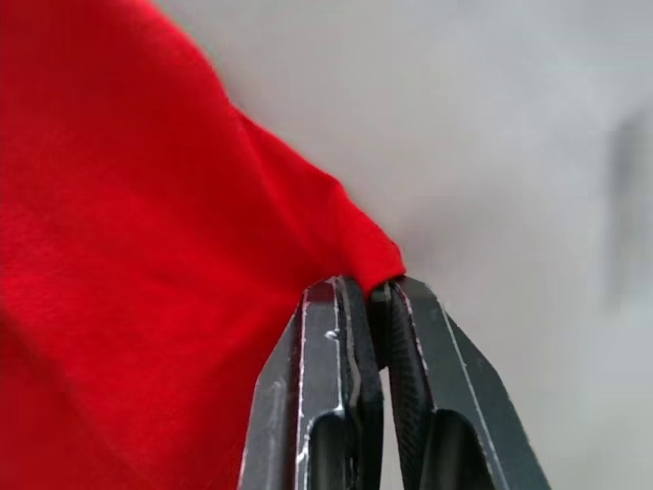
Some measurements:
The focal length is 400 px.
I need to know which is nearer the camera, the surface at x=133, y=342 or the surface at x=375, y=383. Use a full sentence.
Of the surface at x=375, y=383 and the surface at x=133, y=342, the one nearer the lens is the surface at x=375, y=383.
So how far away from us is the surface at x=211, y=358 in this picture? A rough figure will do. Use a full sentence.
In camera coordinates, the surface at x=211, y=358 has a depth of 95 mm.
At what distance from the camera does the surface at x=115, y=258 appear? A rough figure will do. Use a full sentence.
From where the picture was taken, the surface at x=115, y=258 is about 91 mm away.
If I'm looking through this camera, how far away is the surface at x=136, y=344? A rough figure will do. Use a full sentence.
In camera coordinates, the surface at x=136, y=344 has a depth of 91 mm.
